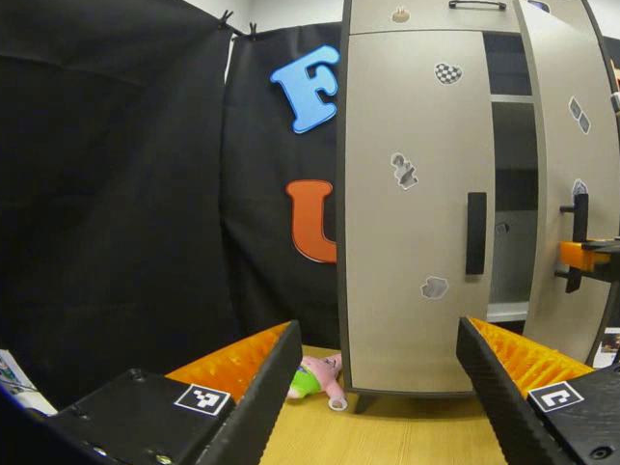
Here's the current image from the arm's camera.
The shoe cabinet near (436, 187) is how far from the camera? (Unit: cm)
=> 44.7 centimeters, roughly.
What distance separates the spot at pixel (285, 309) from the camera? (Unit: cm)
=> I'd estimate 116.0 centimeters.
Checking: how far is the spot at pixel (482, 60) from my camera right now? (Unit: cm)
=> Looks like 38.1 centimeters.
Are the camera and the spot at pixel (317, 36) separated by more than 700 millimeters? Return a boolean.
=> True
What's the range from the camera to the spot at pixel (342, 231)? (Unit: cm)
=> About 50.7 centimeters.
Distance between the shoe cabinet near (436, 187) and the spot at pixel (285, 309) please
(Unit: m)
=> Estimated: 0.876 meters.
